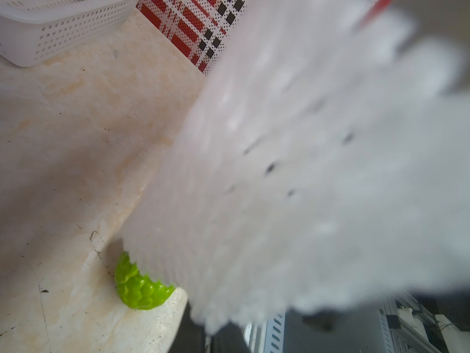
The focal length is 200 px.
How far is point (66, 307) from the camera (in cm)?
20.7
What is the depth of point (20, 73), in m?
0.286
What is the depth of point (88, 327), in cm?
20.9
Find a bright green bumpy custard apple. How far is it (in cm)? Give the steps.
Pixel: (144, 294)
Edges: (115, 270), (161, 304)
Span in the image = sqrt((161 - 115)^2 + (304 - 270)^2) = 57 px
Real span: about 6.1 cm
Distance from the camera = focal length * real span / span in the image = 200 * 6.1 / 57 = 21.4 cm
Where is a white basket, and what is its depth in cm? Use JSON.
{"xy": [26, 30], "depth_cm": 23.2}
